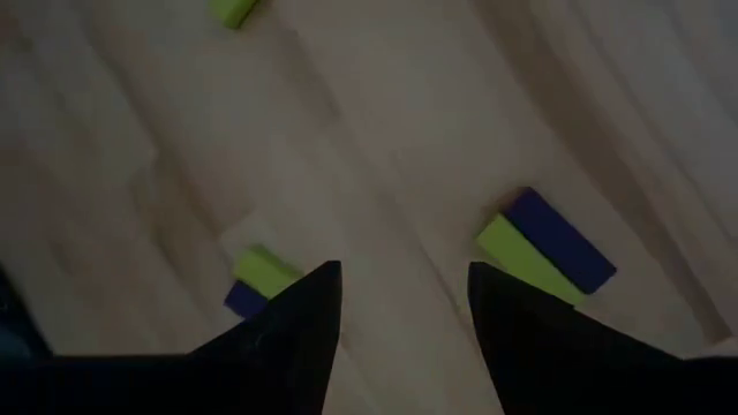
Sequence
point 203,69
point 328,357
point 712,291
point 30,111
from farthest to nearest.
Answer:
1. point 30,111
2. point 203,69
3. point 712,291
4. point 328,357

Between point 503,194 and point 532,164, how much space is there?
0.03m

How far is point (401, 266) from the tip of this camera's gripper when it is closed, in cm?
16.1

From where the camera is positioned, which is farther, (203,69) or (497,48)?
(203,69)

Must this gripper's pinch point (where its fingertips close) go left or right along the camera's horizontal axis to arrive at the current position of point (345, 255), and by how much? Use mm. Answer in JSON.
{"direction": "left", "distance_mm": 30}

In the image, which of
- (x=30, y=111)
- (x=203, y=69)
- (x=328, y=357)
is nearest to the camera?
(x=328, y=357)

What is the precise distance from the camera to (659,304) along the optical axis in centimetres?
24.0

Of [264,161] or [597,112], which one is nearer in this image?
[597,112]

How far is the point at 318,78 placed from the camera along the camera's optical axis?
265mm

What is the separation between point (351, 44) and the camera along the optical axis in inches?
10.16

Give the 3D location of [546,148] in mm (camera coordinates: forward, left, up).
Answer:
(243, -113, 40)

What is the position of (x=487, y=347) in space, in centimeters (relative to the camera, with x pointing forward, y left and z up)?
(9.2, -2.8, -3.4)

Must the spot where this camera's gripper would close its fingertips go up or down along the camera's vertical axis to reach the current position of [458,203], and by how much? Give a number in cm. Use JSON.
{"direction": "up", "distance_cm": 2.3}

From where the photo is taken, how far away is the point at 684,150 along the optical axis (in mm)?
229

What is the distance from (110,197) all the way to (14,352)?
16.8 cm

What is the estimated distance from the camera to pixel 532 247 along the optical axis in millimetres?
237

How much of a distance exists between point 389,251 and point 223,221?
0.429ft

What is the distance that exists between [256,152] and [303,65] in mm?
72

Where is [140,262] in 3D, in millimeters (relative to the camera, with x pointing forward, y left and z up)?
(307, 192, -44)

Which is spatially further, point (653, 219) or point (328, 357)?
point (653, 219)

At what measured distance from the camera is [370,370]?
0.28 metres

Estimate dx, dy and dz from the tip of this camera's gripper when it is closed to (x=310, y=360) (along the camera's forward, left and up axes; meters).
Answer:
(-0.041, 0.022, -0.009)

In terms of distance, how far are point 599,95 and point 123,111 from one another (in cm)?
34.5

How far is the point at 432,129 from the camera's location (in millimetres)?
254

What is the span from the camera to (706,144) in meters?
0.23

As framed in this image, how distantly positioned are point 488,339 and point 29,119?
40.1cm

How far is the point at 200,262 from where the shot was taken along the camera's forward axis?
0.975ft
